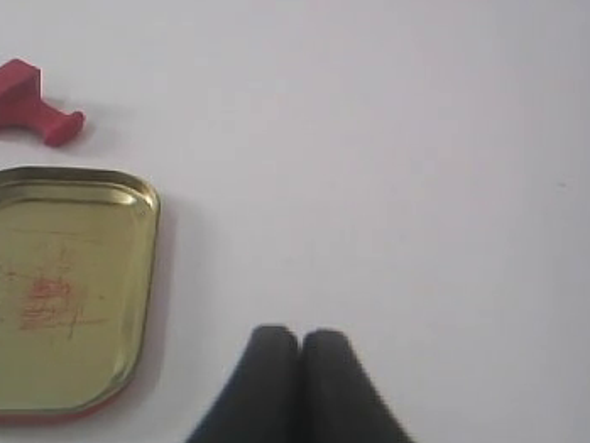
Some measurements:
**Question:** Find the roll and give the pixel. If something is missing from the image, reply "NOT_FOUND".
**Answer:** NOT_FOUND

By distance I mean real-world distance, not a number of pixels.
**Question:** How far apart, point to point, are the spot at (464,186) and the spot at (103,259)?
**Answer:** 7.1 inches

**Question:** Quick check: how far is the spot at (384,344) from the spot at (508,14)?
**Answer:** 12.5 inches

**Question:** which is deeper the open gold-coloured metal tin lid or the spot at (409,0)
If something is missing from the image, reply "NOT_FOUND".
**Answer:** The spot at (409,0)

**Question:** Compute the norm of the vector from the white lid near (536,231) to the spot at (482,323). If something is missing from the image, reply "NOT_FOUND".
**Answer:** NOT_FOUND

